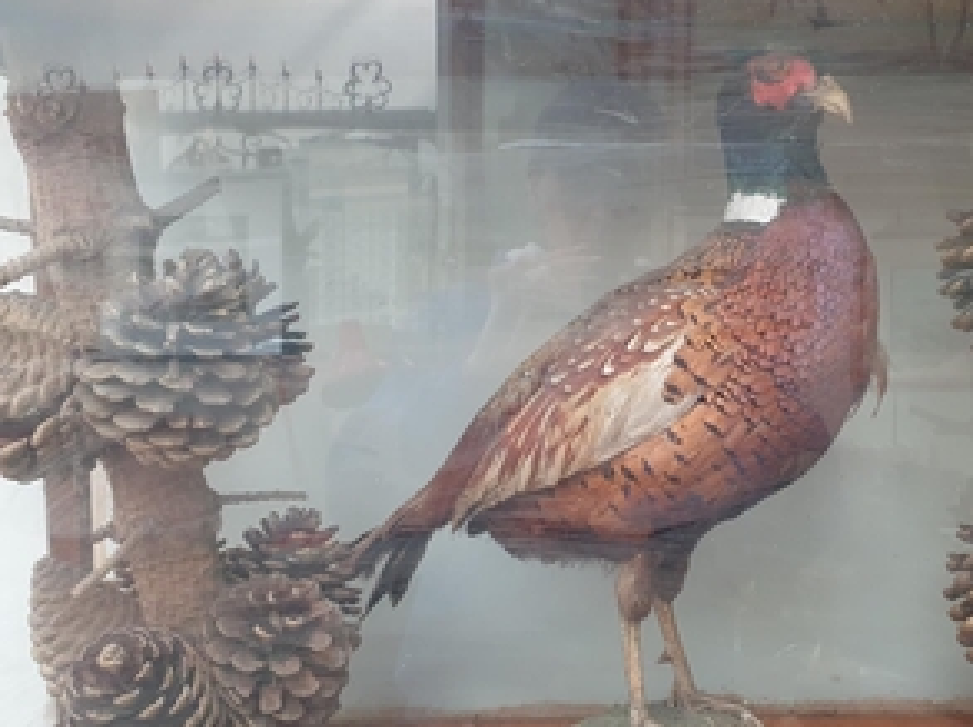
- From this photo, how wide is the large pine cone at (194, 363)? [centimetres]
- About 14.4cm.
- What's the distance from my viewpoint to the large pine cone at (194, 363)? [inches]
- About 42.5in.
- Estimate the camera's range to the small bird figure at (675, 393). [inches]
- About 43.3in.
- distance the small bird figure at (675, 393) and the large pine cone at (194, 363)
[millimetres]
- About 298mm.
